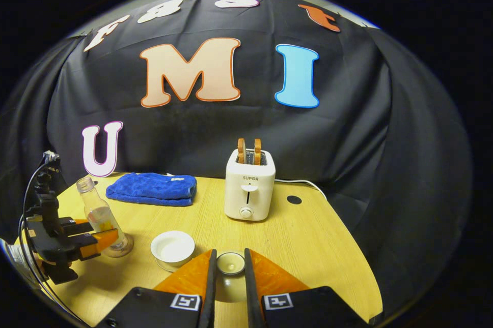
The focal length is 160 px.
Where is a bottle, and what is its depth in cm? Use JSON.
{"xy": [100, 216], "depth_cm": 24.5}
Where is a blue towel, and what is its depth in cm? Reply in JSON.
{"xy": [149, 188], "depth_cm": 53.9}
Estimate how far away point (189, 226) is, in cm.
41.9
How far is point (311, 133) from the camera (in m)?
0.531
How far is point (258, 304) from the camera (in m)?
0.064
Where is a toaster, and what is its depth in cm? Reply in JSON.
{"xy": [249, 177], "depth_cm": 38.0}
